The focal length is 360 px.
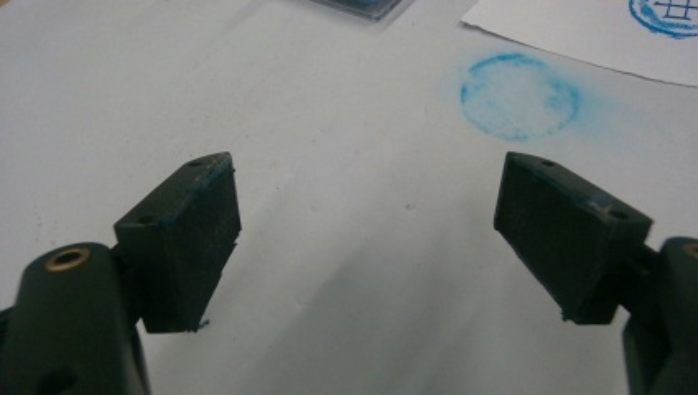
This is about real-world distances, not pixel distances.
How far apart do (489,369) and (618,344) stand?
0.118 ft

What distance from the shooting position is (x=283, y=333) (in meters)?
0.12

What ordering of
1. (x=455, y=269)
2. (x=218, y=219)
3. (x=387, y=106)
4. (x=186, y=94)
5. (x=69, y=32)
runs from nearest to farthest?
(x=218, y=219) < (x=455, y=269) < (x=387, y=106) < (x=186, y=94) < (x=69, y=32)

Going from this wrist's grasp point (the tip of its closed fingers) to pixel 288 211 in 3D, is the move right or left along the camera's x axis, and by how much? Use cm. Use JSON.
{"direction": "left", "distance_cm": 2.8}

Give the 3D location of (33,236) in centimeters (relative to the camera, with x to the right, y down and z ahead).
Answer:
(-14.2, 1.7, 15.9)

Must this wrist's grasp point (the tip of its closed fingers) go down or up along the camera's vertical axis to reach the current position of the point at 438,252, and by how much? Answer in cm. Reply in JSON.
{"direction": "down", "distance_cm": 2.3}

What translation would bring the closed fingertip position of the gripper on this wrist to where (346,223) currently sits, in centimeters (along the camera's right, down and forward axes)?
(-0.6, 1.4, 2.6)

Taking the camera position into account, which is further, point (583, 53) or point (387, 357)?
point (583, 53)

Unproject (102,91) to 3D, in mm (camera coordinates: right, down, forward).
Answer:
(-143, -62, 206)

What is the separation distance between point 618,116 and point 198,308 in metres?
0.16

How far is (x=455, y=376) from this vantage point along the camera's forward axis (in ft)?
0.34

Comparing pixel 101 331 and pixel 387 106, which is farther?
pixel 387 106

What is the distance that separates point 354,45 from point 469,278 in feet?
0.43

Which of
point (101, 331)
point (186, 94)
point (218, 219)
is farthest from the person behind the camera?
point (186, 94)

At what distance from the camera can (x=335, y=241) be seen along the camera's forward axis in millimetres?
131

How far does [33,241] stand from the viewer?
0.517 feet

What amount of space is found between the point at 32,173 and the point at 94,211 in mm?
55

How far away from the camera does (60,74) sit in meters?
0.22

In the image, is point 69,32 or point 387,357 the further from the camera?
point 69,32

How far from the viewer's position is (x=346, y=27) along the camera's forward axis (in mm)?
193

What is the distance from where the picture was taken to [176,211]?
2.77 inches

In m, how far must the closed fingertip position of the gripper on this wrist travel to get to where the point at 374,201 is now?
0.03

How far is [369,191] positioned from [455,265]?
0.138 ft

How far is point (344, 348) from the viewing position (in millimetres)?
112

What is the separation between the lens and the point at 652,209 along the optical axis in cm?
11.6

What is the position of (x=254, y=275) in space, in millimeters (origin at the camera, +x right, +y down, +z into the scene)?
(-35, 28, 130)
